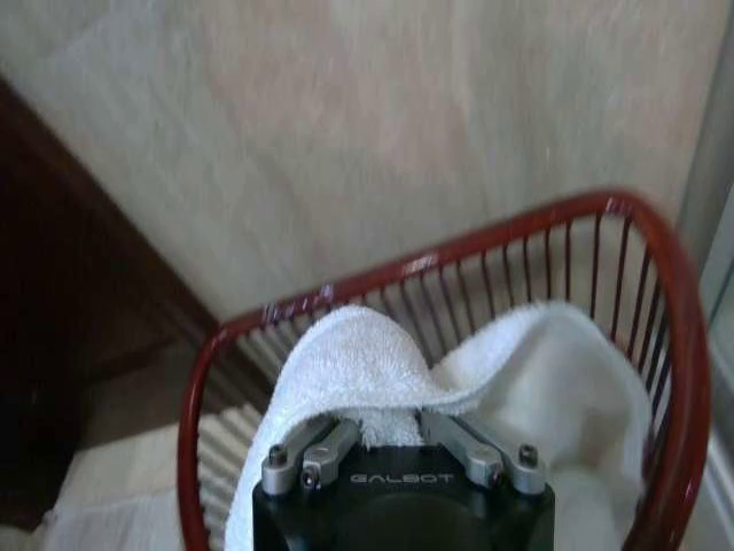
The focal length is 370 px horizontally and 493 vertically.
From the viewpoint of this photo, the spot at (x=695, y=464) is 0.18 metres away.
